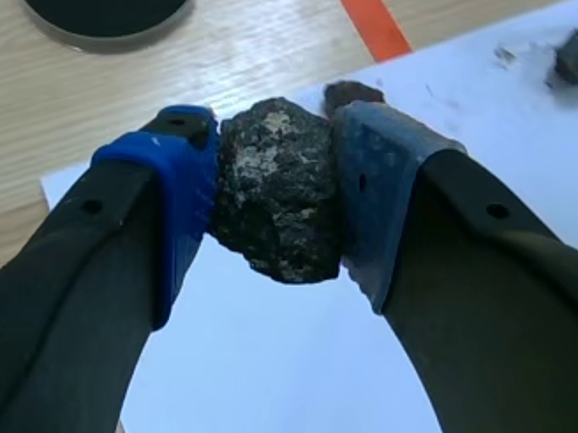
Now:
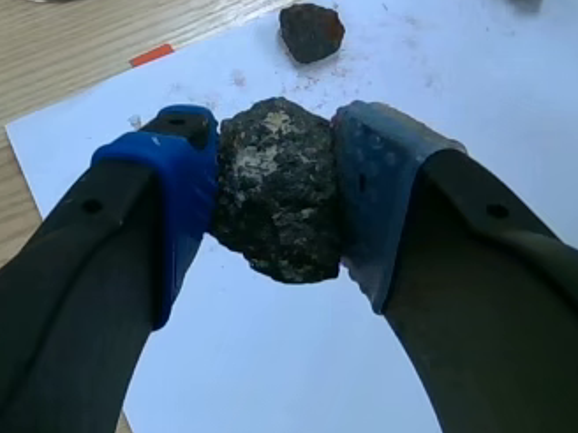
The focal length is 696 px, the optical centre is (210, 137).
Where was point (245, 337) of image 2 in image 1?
[270, 420]
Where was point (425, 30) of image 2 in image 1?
[466, 115]
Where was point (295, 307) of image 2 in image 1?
[321, 393]
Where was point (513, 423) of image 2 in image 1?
on the gripper
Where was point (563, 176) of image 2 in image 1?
out of view
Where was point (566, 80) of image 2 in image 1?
out of view
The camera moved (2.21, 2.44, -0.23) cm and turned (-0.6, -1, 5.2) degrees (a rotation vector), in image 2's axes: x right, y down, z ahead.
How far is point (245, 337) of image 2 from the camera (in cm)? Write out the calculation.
Match in image 1: (270, 420)
Lens distortion: small
With the camera's turn undone = (270, 420) rotated by (0.6, 1, -5.2) degrees = (307, 405)
Disparity in y = 405 − 337 = 68 px
Pixels from centre = 405 − 137 = 268 px
Depth = (focal length × move down − pixels from centre × move ahead) ÷ disparity = (696 × 2.44 − 268 × (-0.23)) ÷ 68 = (1698.24 − (-61.64)) ÷ 68 = 1759.88 ÷ 68 = 25.9 cm
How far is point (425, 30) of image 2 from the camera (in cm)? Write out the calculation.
Match in image 1: (466, 115)
Lens distortion: small
With the camera's turn undone = (466, 115) rotated by (0.6, 1, -5.2) degrees = (477, 84)
Disparity in y = 84 − 30 = 54 px
Pixels from centre = 84 − 137 = -53 px
Depth = (focal length × move down − pixels from centre × move ahead) ÷ disparity = (696 × 2.44 − (-53) × (-0.23)) ÷ 54 = (1698.24 − 12.19) ÷ 54 = 1686.05 ÷ 54 = 31.2 cm
